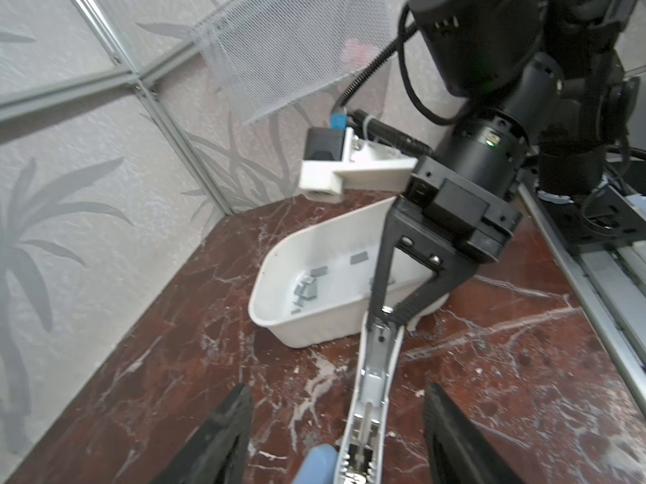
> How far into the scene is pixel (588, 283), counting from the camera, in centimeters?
25.6 centimeters
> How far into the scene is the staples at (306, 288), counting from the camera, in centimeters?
42.3 centimeters
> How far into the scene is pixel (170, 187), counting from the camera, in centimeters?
76.5 centimeters
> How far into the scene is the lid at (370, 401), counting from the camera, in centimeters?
17.9 centimeters
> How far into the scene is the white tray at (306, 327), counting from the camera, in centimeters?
31.0 centimeters
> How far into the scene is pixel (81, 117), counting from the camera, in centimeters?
61.0 centimeters
